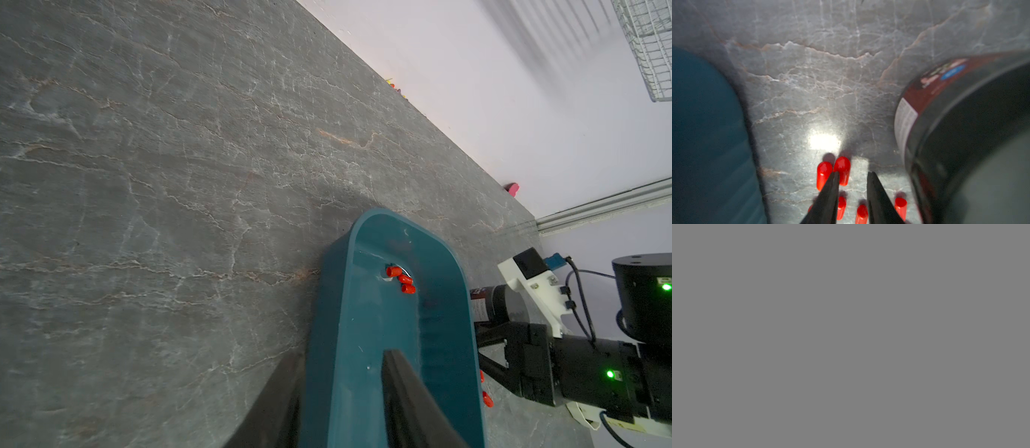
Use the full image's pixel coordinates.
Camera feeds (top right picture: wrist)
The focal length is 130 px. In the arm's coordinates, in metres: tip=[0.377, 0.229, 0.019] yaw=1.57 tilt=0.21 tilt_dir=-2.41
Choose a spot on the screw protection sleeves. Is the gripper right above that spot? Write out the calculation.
Screw protection sleeves: pixel (842, 168)
Spot straight below the gripper: (853, 173)
Gap right in the image ~ -0.009 m
Gap up in the image ~ 0.007 m
Image right, in the arm's axes = (cos(yaw), sin(yaw)) = (cos(1.57), sin(1.57)) = (0.001, 1.000)
Image up, in the arm's axes = (-sin(yaw), cos(yaw)) = (-1.000, 0.001)
Move = gap right * image right + gap up * image up = -0.009 * (0.001, 1.000) + 0.007 * (-1.000, 0.001) = (-0.007, -0.009) m
Target = tip + move = (0.377, 0.229) + (-0.007, -0.009) = (0.370, 0.220) m
Length of the move = sqrt((-0.007)**2 + (-0.009)**2) = 0.011 m
Lined up (within 0.02 m)? 0.011 < 0.02, so yes
